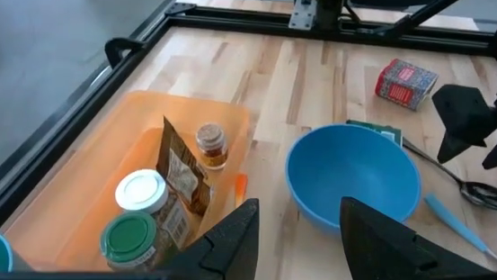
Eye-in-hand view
The left-right offset of the brown pouch near 183,174 with respect to the end effector is 11 centimetres to the left.
